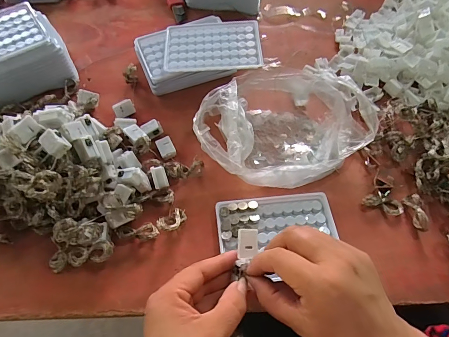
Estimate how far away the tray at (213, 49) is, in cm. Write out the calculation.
Endpoints: (164, 49), (260, 44)
Physical span ≈ 13.3 cm
Span in the image = √((260 - 164)² + (49 - 44)²) = 96 px
Focal length ≈ 330 px
Distance = focal length × physical span / span in the image = 330 × 13.3 / 96 = 45.7 cm
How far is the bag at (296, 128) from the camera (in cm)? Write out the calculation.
Endpoints: (192, 126), (378, 126)
Physical span ≈ 23.9 cm
Span in the image = 378 - 192 = 186 px
Distance = focal length × physical span / span in the image = 330 × 23.9 / 186 = 42.4 cm
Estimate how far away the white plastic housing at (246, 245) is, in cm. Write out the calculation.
Endpoints: (248, 228), (248, 259)
Physical span ≈ 2.8 cm
Span in the image = 259 - 228 = 31 px
Distance = focal length × physical span / span in the image = 330 × 2.8 / 31 = 29.8 cm
